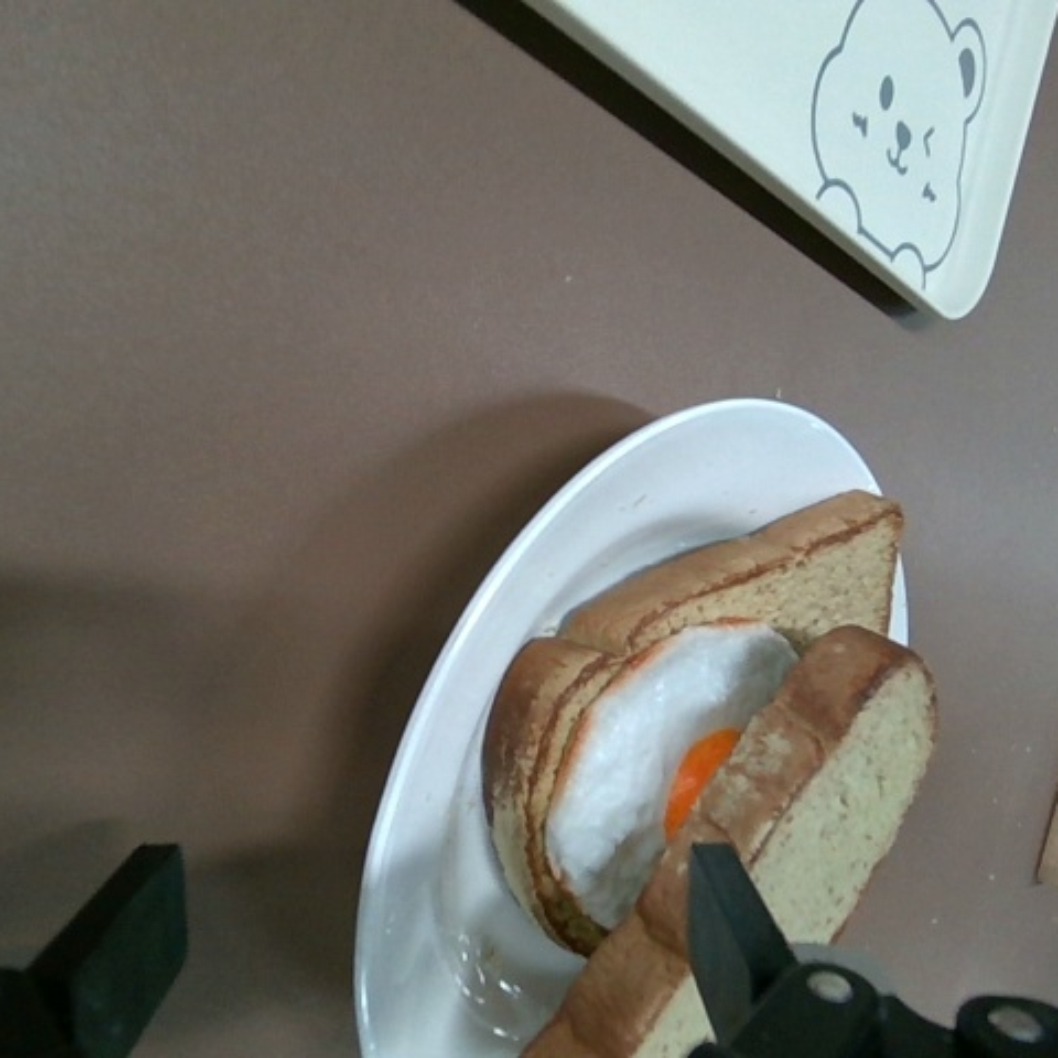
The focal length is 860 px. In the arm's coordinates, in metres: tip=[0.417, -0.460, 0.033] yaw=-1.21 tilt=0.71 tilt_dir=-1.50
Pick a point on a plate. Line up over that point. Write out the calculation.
Plate: pixel (441, 794)
Spot straight below the gripper: (407, 837)
Offset right in the image ≈ 0.012 m
Offset up in the image ≈ 0.003 m
Image right, in the arm's axes = (cos(yaw), sin(yaw)) = (cos(-1.21), sin(-1.21)) = (0.353, -0.936)
Image up, in the arm's axes = (-sin(yaw), cos(yaw)) = (0.936, 0.353)
Move = offset right × image right + offset up × image up = 0.012 × (0.353, -0.936) + 0.003 × (0.936, 0.353) = (0.007, -0.010) m
Goal = tip + move = (0.417, -0.460) + (0.007, -0.010) = (0.424, -0.470) m
Length of the move = √(0.007² + (-0.010)²) = 0.012 m
Lined up already (within 0.02 m)? 0.012 < 0.02, so yes
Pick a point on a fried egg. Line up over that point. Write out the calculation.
Fried egg: pixel (662, 761)
Spot straight below the gripper: (407, 837)
Offset right in the image ≈ 0.070 m
Offset up in the image ≈ -0.007 m (as if seen from straight overhead; perspective puts the point's pixel above the landing spot)
Image right, in the arm's axes = (cos(yaw), sin(yaw)) = (cos(-1.21), sin(-1.21)) = (0.353, -0.936)
Image up, in the arm's axes = (-sin(yaw), cos(yaw)) = (0.936, 0.353)
Move = offset right × image right + offset up × image up = 0.070 × (0.353, -0.936) + (-0.007) × (0.936, 0.353) = (0.018, -0.068) m
Goal = tip + move = (0.417, -0.460) + (0.018, -0.068) = (0.435, -0.528) m
Length of the move = √(0.018² + (-0.068)²) = 0.070 m
Lined up already (within 0.02 m)? 0.070 ≥ 0.02, so no
